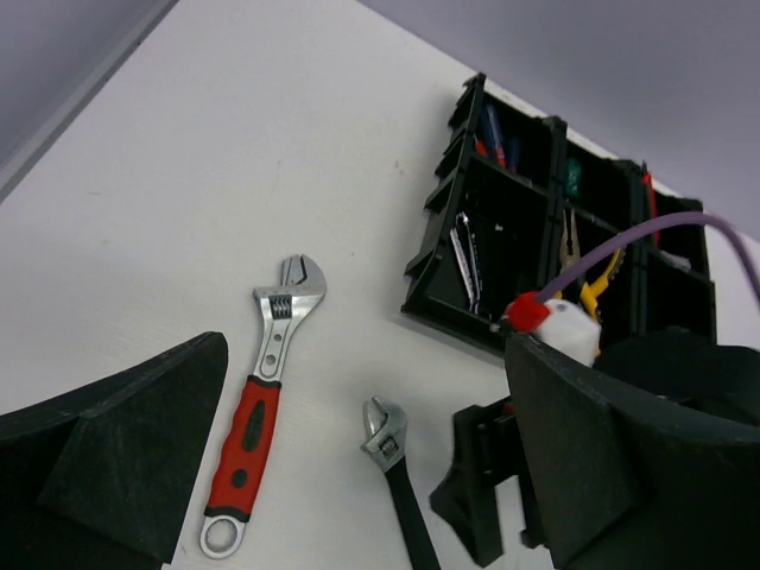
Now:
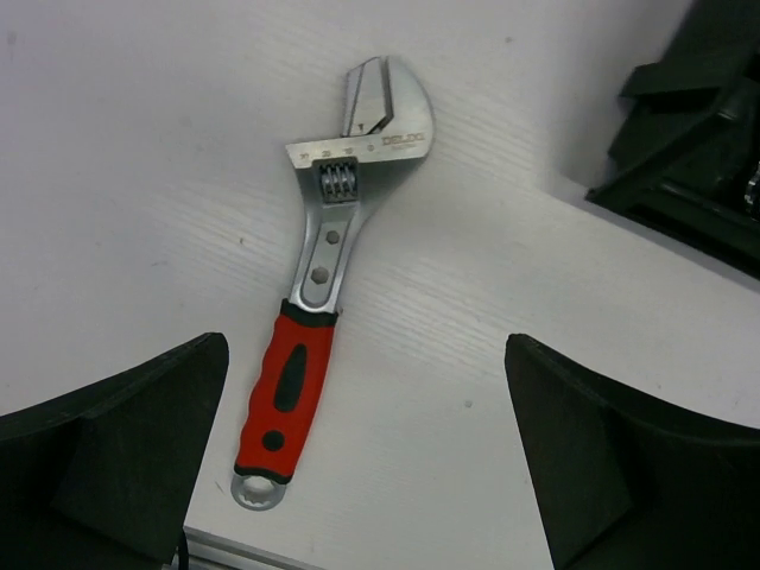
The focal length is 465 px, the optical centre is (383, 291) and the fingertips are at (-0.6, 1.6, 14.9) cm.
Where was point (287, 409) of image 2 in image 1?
[251, 449]
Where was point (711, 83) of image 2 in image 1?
[430, 249]
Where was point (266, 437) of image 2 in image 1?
[234, 476]
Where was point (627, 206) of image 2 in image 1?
[420, 309]
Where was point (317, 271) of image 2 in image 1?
[269, 357]
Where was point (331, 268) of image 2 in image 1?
[277, 355]
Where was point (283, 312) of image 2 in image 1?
[249, 380]
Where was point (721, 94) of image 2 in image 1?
[434, 252]
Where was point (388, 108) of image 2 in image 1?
[304, 274]
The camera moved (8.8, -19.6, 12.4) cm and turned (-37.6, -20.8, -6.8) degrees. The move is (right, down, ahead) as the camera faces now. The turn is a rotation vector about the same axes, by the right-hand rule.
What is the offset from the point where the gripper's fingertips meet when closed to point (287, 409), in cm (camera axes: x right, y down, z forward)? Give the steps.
Same point in image 1: (251, 449)
Lens distortion: small
Without the rotation = (251, 449) rotated by (37.6, 20.8, 6.8) degrees = (430, 123)
Shift in y = 123 - 409 = -286 px
Pixels from centre = 123 - 291 = -168 px
Depth = (focal length · move down - pixels from centre · move ahead) / shift = (465 · (-19.6) - (-168) · 12.4) / (-286) = (-9114 - (-2083.2)) / (-286) = -7030.8 / (-286) = 24.6 cm
Right of the camera = (x - centre x) · depth / focal length = (287 - 383) · 24.6 / 465 = -5.1 cm
Down from the camera = (y - centre y) · depth / focal length = (409 - 291) · 24.6 / 465 = 6.2 cm
Offset = (right, down, depth) - fingertips = (-5.1, 6.2, 24.6) - (-0.6, 1.6, 14.9) = (-4.5, 4.6, 9.7) cm
Between the fingers? no
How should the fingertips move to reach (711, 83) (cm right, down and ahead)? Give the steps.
Same point in image 1: (430, 249)
Lens distortion: small
Without the rotation = (430, 249) rotated by (37.6, 20.8, 6.8) degrees = (713, -157)
Shift in y = -157 - 83 = -240 px
Pixels from centre = -157 - 291 = -448 px
Depth = (focal length · move down - pixels from centre · move ahead) / shift = (465 · (-19.6) - (-448) · 12.4) / (-240) = (-9114 - (-5555.2)) / (-240) = -3558.8 / (-240) = 14.8 cm
Right of the camera ≈ 10.6 cm
Down from the camera ≈ -6.7 cm
Offset = (right, down, depth) - fingertips = (10.6, -6.7, 14.8) - (-0.6, 1.6, 14.9) = (11.2, -8.3, -0.1) cm
Between the fingers? no
